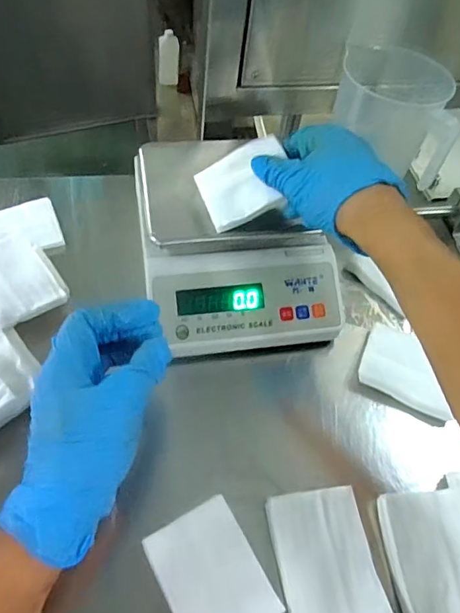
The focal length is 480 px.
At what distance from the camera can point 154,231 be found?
0.456 meters

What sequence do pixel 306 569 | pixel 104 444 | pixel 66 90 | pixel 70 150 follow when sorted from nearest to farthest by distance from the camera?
pixel 104 444
pixel 306 569
pixel 66 90
pixel 70 150

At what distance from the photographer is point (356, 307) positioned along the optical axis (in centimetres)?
52.2

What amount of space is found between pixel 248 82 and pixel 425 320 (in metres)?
0.344

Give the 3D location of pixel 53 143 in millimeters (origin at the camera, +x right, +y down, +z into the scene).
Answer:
(-731, -678, 1945)

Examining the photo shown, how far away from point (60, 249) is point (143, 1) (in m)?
1.377

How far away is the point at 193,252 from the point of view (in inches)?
18.03

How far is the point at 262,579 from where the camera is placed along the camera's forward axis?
36.5cm

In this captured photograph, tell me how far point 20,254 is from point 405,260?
1.162ft

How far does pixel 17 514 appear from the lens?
0.295 meters

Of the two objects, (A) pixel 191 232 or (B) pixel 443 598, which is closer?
(B) pixel 443 598

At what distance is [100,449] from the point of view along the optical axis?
31.3 cm

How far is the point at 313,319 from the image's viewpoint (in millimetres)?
470

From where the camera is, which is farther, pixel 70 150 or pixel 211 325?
pixel 70 150

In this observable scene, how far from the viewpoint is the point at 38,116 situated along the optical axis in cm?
156.4

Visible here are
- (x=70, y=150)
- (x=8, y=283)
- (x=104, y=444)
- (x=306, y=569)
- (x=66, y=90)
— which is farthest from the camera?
(x=70, y=150)

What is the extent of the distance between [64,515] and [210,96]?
435 mm

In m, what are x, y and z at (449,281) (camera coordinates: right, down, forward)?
(0.141, -0.017, 0.314)

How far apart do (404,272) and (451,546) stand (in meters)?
0.220

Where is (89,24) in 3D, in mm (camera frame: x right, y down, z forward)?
(-444, -889, 1457)

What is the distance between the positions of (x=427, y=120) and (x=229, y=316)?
0.898ft

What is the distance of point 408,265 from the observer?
0.325 meters
